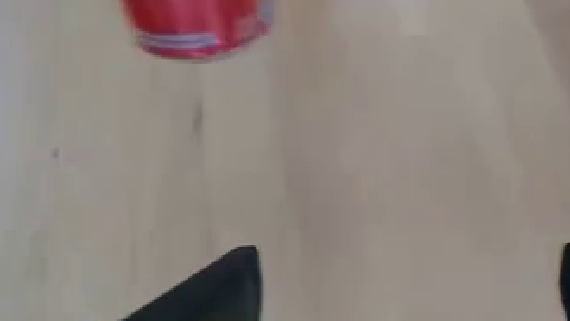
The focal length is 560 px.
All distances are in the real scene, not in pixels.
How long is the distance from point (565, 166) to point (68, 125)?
0.310 m

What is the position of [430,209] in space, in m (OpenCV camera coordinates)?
(0.086, 0.029, 0.320)

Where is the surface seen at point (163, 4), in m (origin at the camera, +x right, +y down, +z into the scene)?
(-0.046, -0.061, 0.227)

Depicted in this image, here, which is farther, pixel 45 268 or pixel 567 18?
pixel 567 18

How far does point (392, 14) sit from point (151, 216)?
0.695 feet

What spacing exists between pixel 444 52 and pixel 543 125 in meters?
0.082

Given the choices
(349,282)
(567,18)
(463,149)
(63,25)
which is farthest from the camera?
(63,25)

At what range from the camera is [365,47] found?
0.381m

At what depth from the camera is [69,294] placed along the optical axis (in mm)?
318

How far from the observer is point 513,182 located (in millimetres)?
323

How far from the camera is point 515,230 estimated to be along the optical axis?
0.308m

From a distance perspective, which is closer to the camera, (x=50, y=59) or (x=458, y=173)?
(x=458, y=173)

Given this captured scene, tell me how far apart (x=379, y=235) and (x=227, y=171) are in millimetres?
99

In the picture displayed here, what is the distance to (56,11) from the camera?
0.422m

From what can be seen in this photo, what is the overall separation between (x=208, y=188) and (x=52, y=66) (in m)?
0.146

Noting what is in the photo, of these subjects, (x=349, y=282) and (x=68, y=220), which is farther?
(x=68, y=220)

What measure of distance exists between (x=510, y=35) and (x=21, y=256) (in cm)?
33.6

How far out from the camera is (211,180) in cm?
34.4

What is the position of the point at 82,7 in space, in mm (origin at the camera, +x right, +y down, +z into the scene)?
(-141, -108, 421)

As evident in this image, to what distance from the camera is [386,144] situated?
13.54 inches

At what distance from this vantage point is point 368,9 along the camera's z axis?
397mm

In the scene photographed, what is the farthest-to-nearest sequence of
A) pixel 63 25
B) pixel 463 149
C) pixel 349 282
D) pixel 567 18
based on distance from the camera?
pixel 63 25 > pixel 567 18 > pixel 463 149 > pixel 349 282

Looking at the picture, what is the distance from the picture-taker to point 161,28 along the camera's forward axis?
0.776 feet
